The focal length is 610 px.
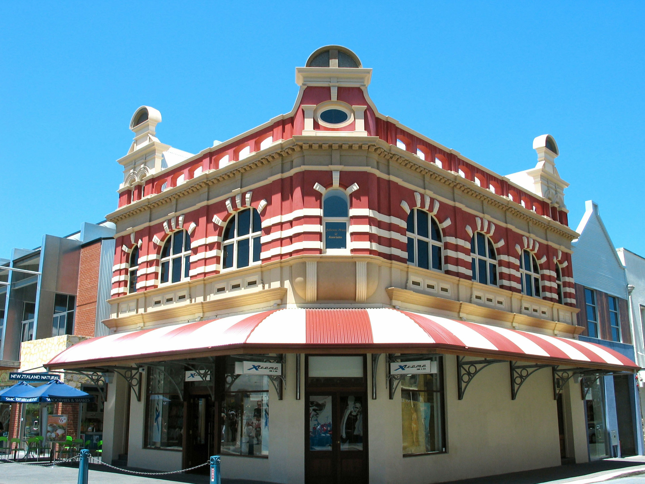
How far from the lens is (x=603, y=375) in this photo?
76.9 ft

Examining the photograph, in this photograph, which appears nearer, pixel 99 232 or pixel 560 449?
pixel 560 449

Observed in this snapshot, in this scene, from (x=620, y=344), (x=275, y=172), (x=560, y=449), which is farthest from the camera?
(x=620, y=344)

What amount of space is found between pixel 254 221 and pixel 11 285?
19852 mm

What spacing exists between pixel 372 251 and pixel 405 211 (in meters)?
2.27

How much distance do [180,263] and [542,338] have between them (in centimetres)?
1266

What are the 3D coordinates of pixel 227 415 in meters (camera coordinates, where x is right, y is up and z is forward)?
(-2.79, -5.05, 17.70)

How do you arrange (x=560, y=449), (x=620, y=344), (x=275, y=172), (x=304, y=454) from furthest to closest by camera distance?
(x=620, y=344) > (x=560, y=449) > (x=275, y=172) > (x=304, y=454)

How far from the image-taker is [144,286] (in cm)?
2192

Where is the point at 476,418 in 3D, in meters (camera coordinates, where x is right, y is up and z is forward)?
(4.78, -5.48, 18.80)

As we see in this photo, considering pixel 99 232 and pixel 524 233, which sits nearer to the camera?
pixel 524 233

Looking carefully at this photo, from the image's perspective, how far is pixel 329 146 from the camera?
57.7 ft

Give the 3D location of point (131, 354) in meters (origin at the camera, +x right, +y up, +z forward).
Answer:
(-5.46, -3.22, 17.38)

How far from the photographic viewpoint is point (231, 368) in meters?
17.9

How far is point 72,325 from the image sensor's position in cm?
2952

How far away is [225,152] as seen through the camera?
20.5 metres

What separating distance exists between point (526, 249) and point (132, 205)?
1547 cm

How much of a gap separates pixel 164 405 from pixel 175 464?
2.00 meters

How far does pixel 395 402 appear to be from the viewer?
16250mm

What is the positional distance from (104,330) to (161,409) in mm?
8853

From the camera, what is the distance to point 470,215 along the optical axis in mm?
21078

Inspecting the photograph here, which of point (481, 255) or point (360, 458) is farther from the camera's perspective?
point (481, 255)

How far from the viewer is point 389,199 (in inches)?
708
